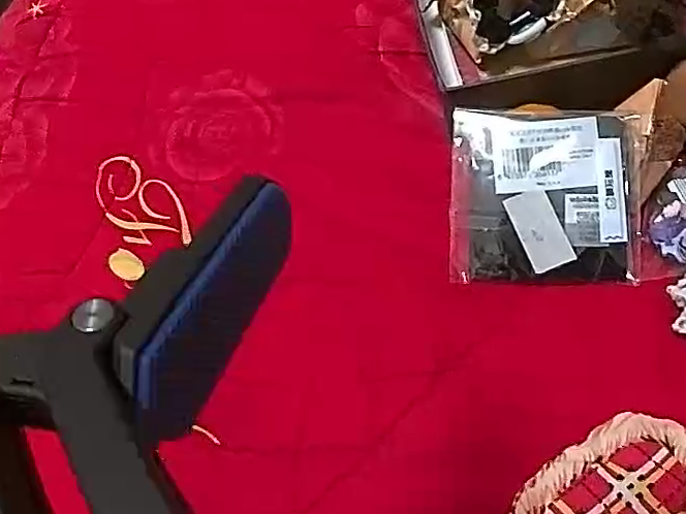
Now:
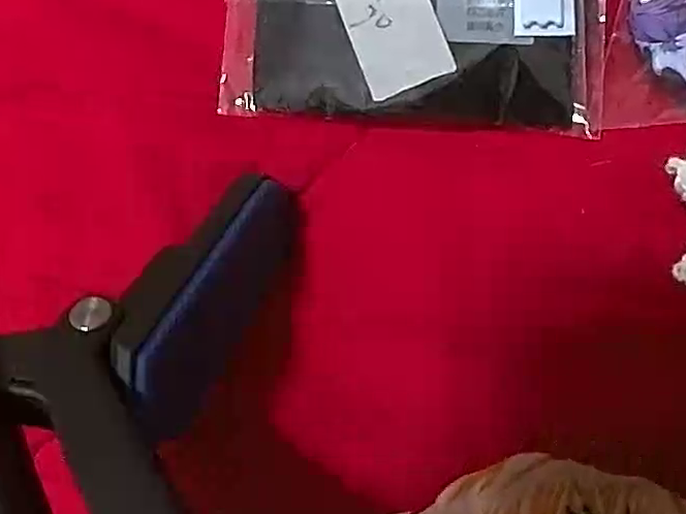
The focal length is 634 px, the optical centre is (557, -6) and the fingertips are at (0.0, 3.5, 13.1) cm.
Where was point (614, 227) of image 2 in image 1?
[647, 319]
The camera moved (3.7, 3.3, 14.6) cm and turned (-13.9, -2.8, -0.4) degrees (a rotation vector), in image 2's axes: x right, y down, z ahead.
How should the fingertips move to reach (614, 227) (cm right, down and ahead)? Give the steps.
In image 1: (647, 319)
Lens distortion: too large to triangulate
Depth by eye ≈ 10.3 cm
Right of the camera ≈ 1.0 cm
Down from the camera ≈ 4.0 cm
Offset = (right, down, depth) - fingertips = (1.0, 4.0, 10.3) - (0.0, 3.5, 13.1) = (1.0, 0.5, -2.8) cm
Is that point where the fingertips would close? maybe
